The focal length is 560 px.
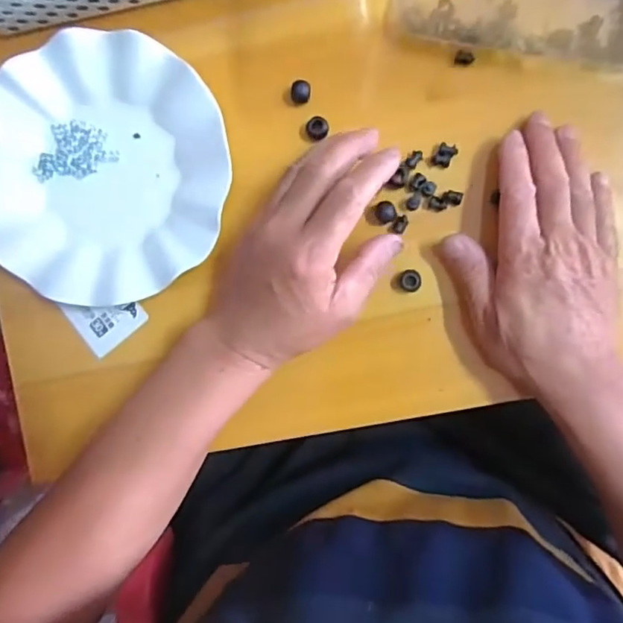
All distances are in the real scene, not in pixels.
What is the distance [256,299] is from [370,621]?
0.592 feet

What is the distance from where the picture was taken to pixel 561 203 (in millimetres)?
343

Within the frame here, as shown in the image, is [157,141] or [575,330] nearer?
[575,330]

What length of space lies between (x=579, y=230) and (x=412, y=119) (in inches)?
5.15

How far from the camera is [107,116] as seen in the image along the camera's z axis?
39.8 cm

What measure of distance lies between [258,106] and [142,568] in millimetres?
358

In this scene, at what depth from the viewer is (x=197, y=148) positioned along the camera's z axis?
0.386 meters

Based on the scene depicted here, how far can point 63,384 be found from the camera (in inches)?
17.40

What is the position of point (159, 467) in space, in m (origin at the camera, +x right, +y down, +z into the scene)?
(-0.095, 0.098, 0.348)

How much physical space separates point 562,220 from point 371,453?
0.217 metres

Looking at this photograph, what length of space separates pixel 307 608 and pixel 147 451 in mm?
135

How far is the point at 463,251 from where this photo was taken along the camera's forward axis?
1.167ft

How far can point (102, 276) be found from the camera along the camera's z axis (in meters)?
0.396

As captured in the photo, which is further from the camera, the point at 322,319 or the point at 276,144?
the point at 276,144

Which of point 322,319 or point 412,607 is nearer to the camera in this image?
point 412,607

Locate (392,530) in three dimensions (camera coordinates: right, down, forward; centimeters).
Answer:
(5.0, 13.5, 34.3)

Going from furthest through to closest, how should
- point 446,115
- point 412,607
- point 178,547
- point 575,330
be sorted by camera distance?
1. point 178,547
2. point 446,115
3. point 575,330
4. point 412,607

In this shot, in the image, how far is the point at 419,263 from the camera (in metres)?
0.382

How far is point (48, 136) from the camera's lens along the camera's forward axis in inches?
15.72

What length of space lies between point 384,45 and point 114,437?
316 mm

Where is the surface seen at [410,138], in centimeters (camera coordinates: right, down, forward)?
(6.7, -11.7, 37.8)

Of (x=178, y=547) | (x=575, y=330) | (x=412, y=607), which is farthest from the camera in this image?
(x=178, y=547)

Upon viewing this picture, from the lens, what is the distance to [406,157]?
378mm
